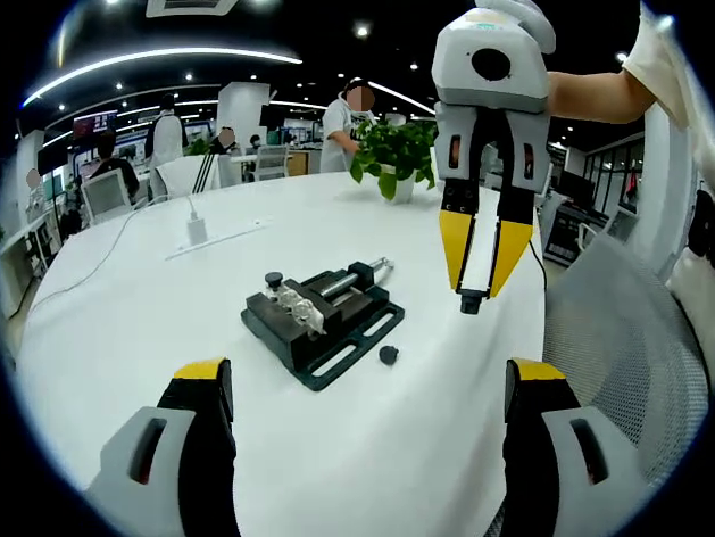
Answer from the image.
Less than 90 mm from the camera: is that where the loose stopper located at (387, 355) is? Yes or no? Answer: No.
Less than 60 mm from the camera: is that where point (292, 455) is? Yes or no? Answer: No.
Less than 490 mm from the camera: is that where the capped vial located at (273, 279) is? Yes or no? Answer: Yes.
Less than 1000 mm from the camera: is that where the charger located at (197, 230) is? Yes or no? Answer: Yes.
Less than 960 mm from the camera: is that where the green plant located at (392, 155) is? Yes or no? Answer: Yes.
